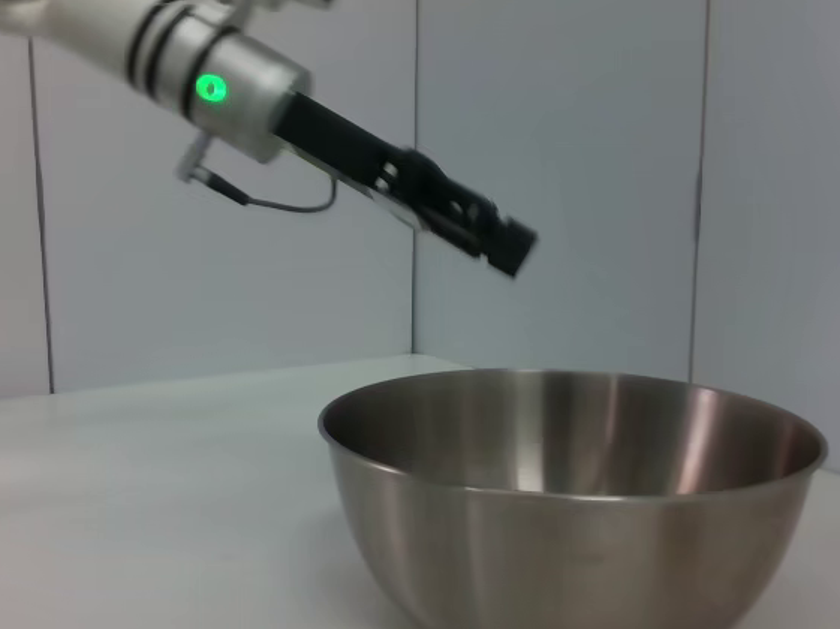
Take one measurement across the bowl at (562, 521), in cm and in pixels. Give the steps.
Real span ≈ 17.7 cm
Opposite edges: (346, 515), (794, 527)
Apparent span = √((794 − 346)² + (527 − 515)²) = 448 px
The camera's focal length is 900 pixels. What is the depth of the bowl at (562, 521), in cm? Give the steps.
Distance from the camera = focal length × real span / apparent span = 900 × 17.7 / 448 = 35.6 cm
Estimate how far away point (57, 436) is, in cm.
72.1
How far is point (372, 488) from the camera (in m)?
0.365
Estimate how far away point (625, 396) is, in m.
0.486
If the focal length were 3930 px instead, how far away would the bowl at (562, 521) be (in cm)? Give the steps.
Distance from the camera = focal length × real span / apparent span = 3930 × 17.7 / 448 = 155.3 cm
